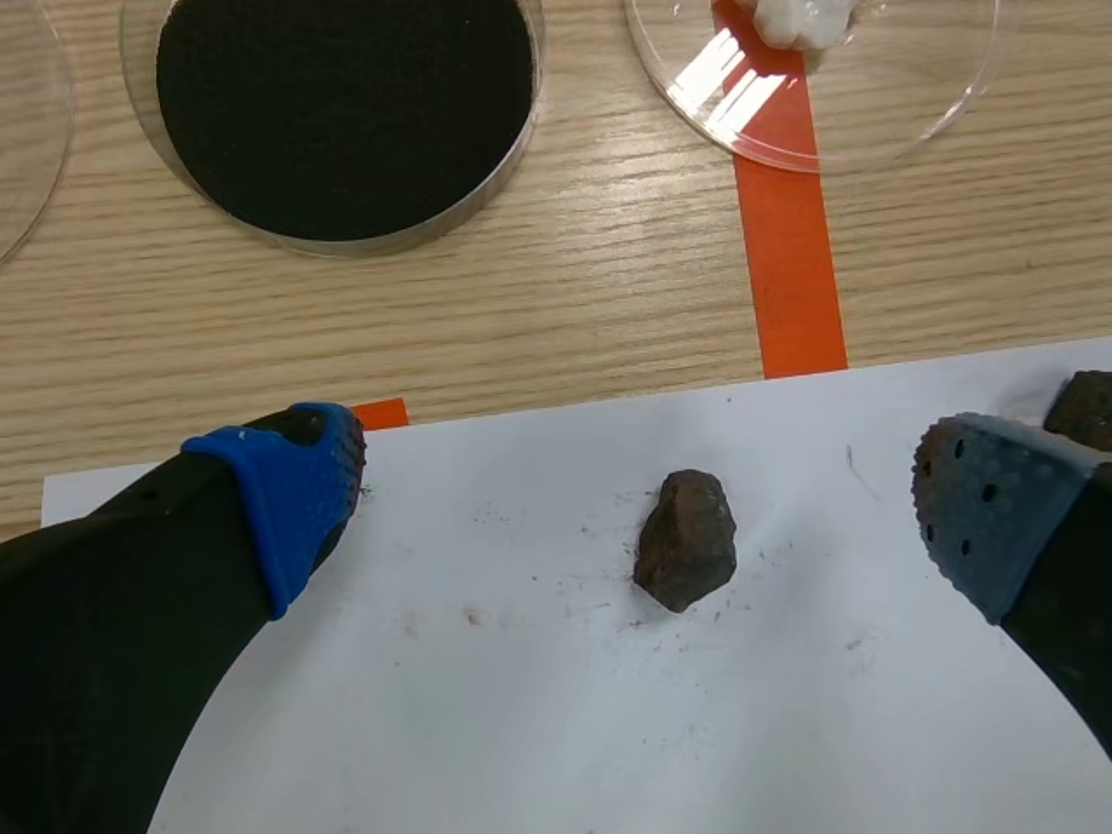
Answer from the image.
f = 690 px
Input: The paper is how far from the camera?
Output: Around 0.153m
Input: Does a 0.01m opening suffice to grasp the small dark rock across its width?
Output: No
